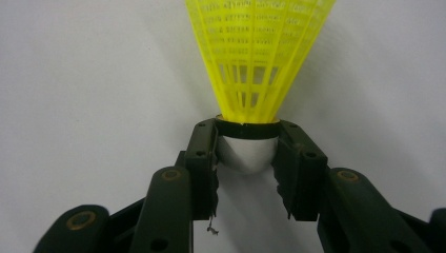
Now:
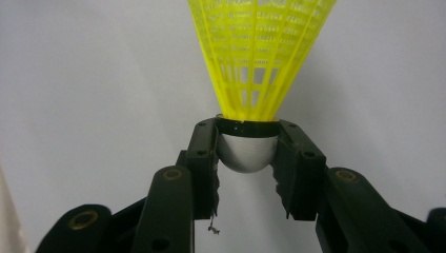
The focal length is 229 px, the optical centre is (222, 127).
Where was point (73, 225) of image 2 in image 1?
on the gripper
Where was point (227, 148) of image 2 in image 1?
on the gripper
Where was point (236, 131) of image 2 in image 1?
moved
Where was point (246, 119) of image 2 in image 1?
moved
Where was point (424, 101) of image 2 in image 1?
out of view
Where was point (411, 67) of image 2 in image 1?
out of view
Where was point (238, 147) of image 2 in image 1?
moved
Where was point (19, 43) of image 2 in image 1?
out of view
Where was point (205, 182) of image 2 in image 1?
on the gripper
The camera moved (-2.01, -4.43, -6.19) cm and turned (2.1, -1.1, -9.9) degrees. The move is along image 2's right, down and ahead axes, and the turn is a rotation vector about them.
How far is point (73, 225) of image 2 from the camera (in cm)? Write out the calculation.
In image 1: it moves with the camera, so can't triangulate
Estimated depth ≈ 5.1 cm
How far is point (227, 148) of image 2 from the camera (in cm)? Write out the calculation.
In image 1: it moves with the camera, so can't triangulate
Estimated depth ≈ 8.1 cm
